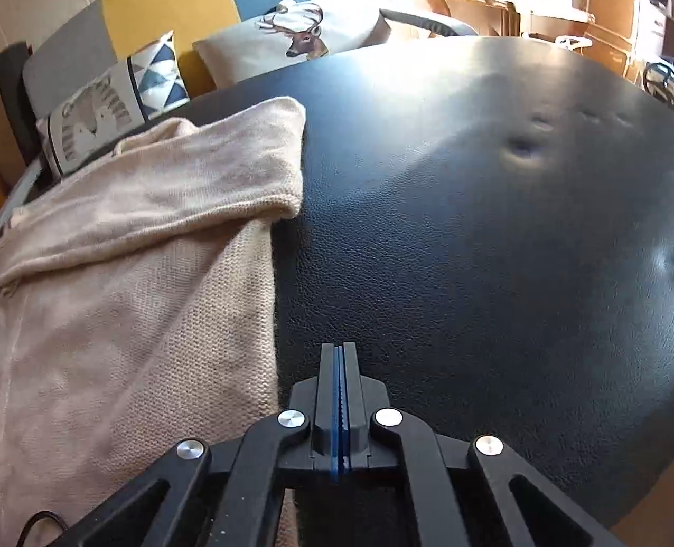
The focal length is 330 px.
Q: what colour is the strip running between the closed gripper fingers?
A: Blue
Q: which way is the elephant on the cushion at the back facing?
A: It's not an elephant, the animal on that cushion is a deer with antlers.
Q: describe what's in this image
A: A dark gripper points over a black leather-look surface with a folded knit garment on the left, and patterned cushions and furniture in the background.
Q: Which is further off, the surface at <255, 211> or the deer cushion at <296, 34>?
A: the deer cushion at <296, 34>
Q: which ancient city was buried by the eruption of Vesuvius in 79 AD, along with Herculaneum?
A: Pompeii was buried by that eruption.
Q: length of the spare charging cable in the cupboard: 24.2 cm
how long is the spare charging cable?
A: The spare charging cable is 24.2 cm long.
